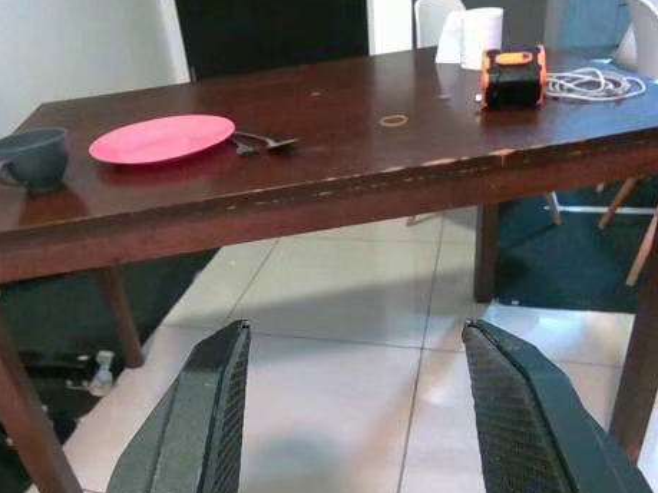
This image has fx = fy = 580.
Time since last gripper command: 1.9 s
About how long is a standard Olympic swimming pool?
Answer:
50 metres
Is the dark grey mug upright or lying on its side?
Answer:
The dark grey mug is standing upright.
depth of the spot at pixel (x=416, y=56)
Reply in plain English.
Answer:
I'd say 48.1 in.
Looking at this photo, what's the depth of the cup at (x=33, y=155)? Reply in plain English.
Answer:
Somewhere near 27.0 in.
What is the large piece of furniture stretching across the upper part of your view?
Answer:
It is a dark brown wooden table.
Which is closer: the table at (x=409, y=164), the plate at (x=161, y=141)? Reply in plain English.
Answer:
The table is nearer.
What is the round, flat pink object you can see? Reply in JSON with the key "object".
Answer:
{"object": "plate"}
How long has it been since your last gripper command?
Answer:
1.9 s
